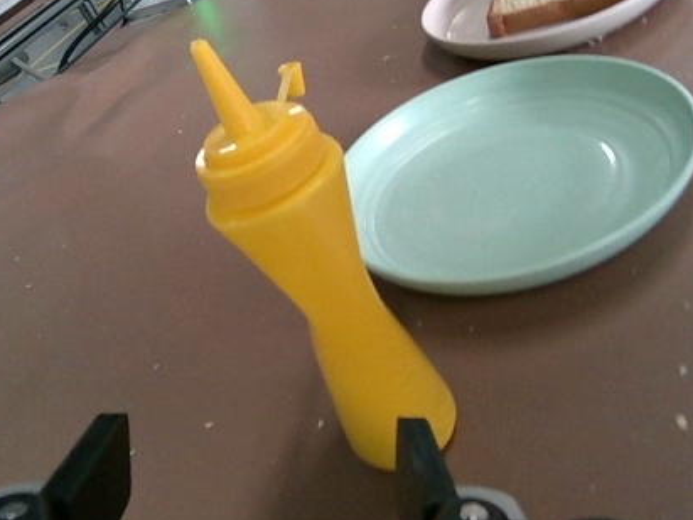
The camera is separated from the plate at 457,16 by 55 cm.
Between the surface at 199,453 and the surface at 548,41, the lens is nearest to the surface at 199,453.
Between the surface at 128,193 and the surface at 488,309, the one lying at greater depth is the surface at 128,193.
The surface at 115,81 has a depth from the camera of 84 cm.
Looking through the camera, the surface at 228,215 is about 19 cm away.
The direct distance between the plate at 457,16 and the surface at 128,193 works out to 32 cm.
The direct distance between the surface at 587,487 and the surface at 548,41 works out to 31 cm.
The distance between the lens and the surface at 587,487 is 24 cm.
